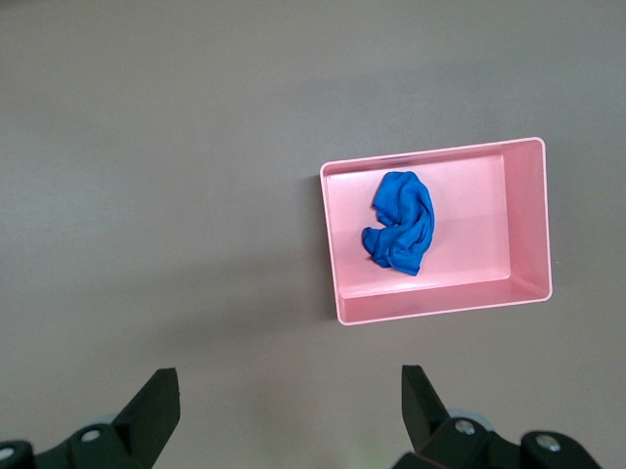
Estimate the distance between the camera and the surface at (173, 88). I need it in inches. The camera is 23.9 inches from the surface at (173, 88).
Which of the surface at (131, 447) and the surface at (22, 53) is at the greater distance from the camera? The surface at (22, 53) is further.
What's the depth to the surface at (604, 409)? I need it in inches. I'd estimate 26.7 inches.
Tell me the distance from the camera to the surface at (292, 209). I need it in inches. 24.9 inches or so.
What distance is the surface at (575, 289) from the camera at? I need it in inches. I'd say 25.6 inches.
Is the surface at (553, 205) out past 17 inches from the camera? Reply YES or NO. YES
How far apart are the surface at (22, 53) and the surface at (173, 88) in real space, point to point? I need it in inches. Best guess: 9.6 inches.
